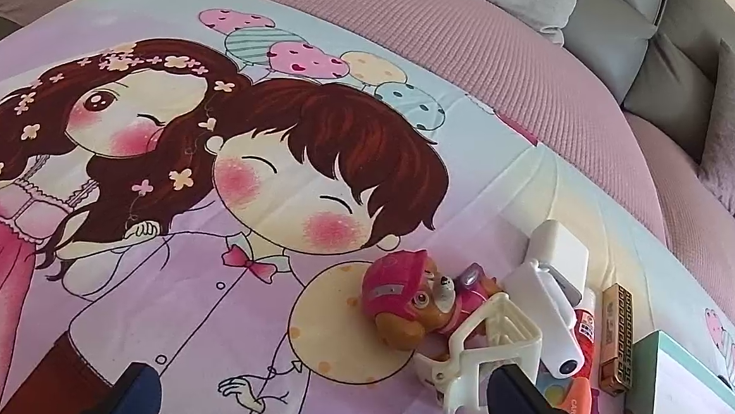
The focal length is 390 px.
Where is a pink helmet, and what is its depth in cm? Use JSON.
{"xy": [391, 279], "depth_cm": 15.8}
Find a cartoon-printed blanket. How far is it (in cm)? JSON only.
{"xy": [173, 176], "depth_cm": 18.9}
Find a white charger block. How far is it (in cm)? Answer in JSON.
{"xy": [560, 253], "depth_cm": 20.3}
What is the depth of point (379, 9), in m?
0.408
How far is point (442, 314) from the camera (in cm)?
16.1
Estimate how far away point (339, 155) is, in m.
0.222
